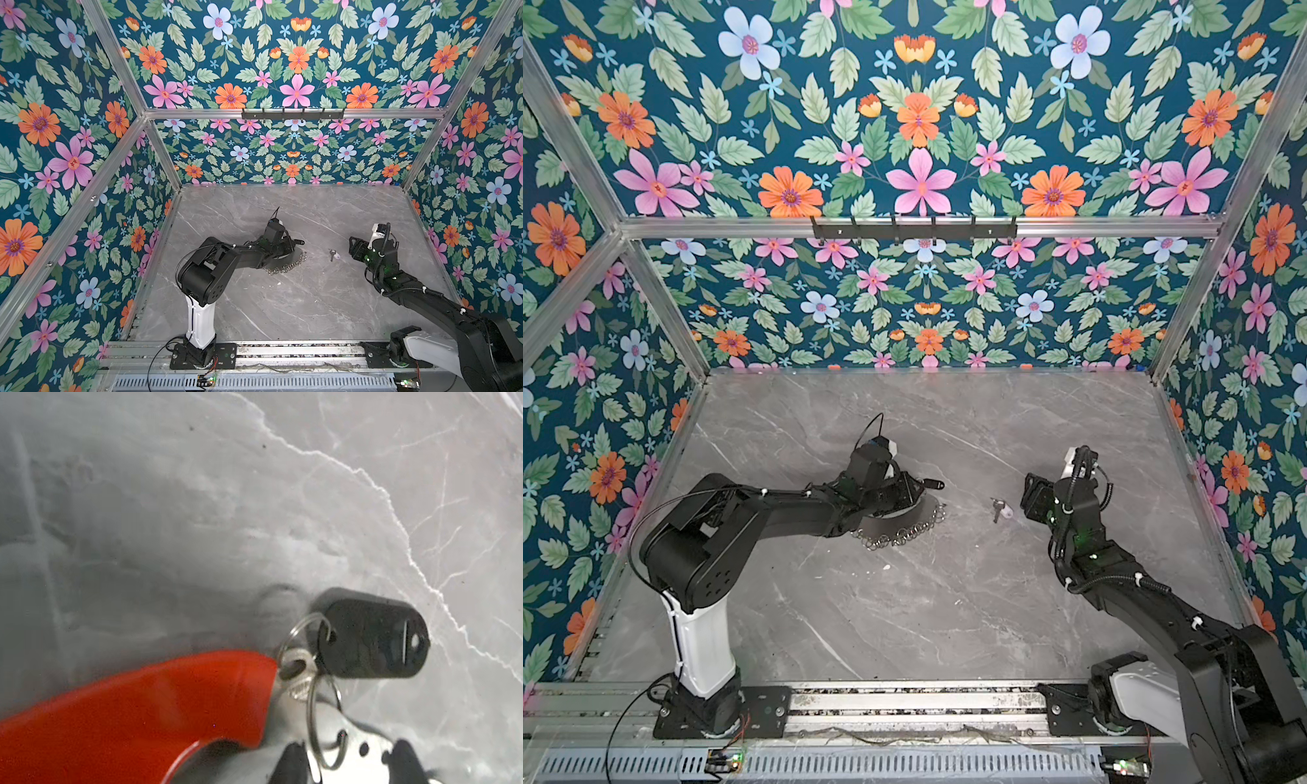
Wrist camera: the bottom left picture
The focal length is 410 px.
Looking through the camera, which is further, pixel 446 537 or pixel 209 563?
pixel 446 537

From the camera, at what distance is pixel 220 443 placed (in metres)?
0.110

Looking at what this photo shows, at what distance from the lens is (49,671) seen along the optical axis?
3.79 inches

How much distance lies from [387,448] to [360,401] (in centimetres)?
1.8

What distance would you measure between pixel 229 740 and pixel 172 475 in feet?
0.201

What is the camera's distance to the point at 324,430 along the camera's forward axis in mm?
124

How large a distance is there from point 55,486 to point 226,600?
44 mm

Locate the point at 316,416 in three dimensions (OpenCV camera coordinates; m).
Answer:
(0.017, -0.050, 0.123)

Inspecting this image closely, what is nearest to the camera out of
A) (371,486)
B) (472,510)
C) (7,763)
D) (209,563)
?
(7,763)

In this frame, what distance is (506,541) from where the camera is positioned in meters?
0.166

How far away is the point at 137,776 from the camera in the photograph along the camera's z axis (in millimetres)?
97

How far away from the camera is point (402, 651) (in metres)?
0.135

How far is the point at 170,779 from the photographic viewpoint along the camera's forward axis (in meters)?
0.106

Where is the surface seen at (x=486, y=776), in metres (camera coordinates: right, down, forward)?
(0.089, 0.070, 0.156)

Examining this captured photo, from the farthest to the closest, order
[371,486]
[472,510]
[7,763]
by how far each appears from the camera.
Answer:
[472,510]
[371,486]
[7,763]

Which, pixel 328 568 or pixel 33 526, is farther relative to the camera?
pixel 328 568

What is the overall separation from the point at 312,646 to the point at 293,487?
0.145 feet

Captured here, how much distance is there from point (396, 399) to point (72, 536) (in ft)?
0.363

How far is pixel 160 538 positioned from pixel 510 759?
16.2 centimetres

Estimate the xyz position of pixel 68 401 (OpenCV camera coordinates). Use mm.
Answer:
(-41, -39, 96)

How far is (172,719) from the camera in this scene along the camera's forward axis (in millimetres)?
100

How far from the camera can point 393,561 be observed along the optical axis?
136 millimetres

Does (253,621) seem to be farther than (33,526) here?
Yes
